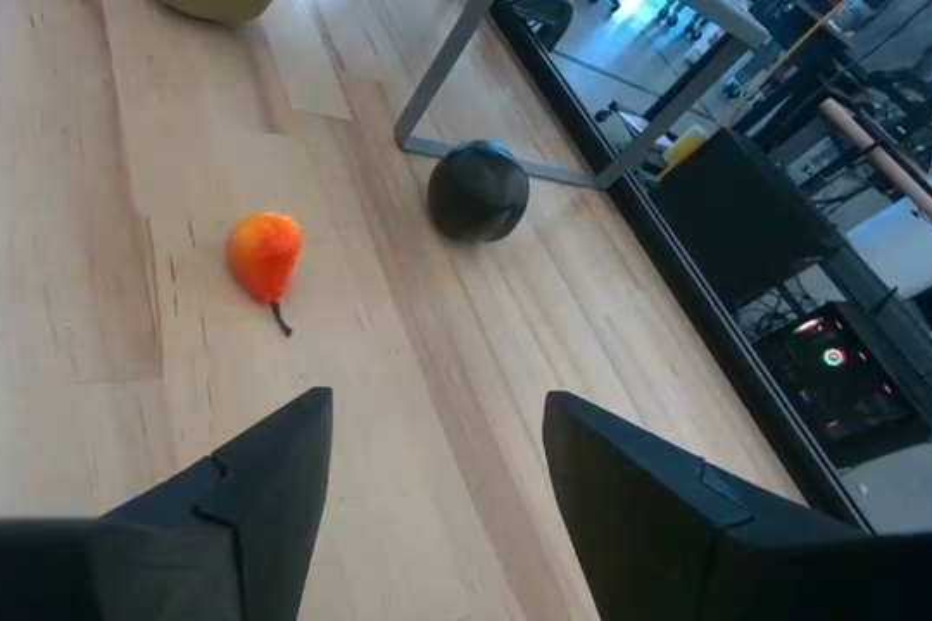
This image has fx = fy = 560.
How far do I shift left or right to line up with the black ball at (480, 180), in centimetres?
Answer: 3.4 centimetres to the right
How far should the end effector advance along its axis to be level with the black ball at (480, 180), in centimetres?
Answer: 21.2 centimetres
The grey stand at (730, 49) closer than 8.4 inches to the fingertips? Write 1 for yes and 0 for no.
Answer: 0
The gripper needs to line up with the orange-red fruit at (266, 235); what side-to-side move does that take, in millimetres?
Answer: 61 millimetres to the left
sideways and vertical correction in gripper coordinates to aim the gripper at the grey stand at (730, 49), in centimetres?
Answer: 22.4 centimetres to the right, 9.3 centimetres up
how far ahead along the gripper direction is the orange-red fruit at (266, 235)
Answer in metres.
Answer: 0.119 metres
